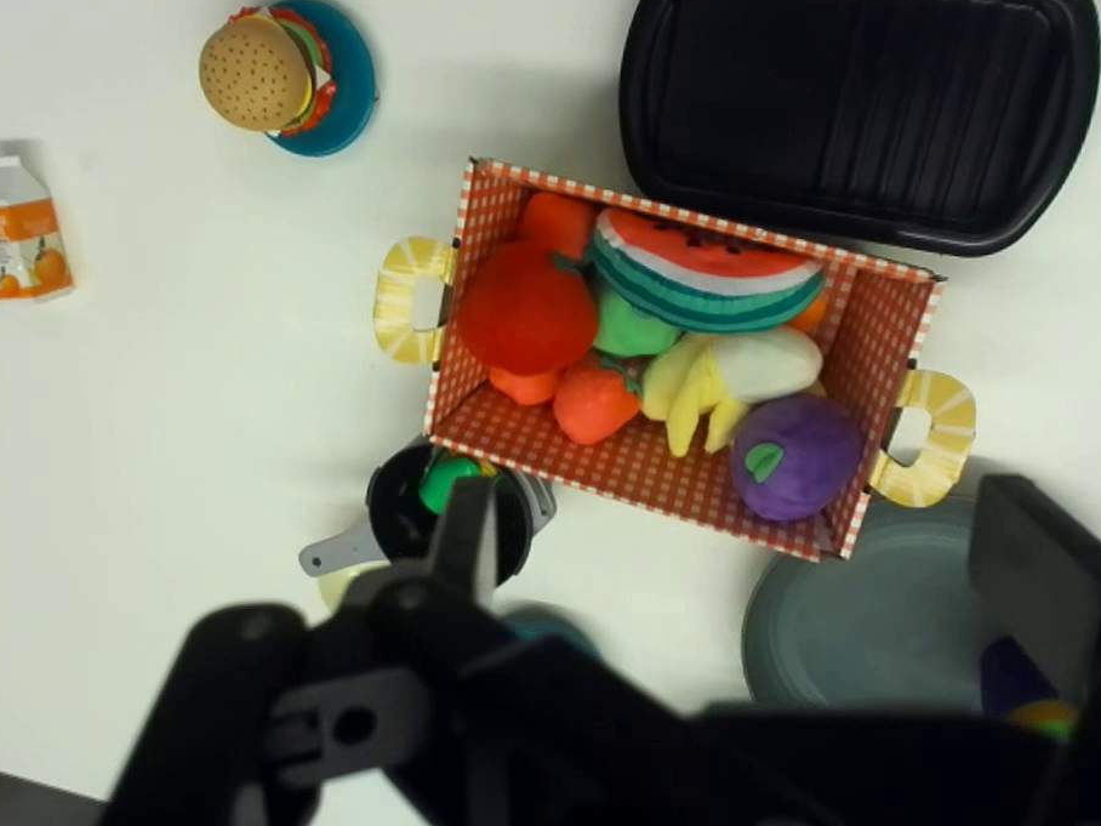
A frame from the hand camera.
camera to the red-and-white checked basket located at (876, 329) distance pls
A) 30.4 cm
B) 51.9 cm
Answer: B
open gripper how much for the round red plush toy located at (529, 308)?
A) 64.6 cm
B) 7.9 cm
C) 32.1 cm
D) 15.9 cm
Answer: B
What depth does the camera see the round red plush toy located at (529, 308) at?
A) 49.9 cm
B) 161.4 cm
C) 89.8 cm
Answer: A
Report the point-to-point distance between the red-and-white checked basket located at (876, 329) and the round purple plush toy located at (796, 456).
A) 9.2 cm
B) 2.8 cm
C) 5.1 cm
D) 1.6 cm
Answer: A
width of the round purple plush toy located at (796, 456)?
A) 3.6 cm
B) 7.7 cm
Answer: B
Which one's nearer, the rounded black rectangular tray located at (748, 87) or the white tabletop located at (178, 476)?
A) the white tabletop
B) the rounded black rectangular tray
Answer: B
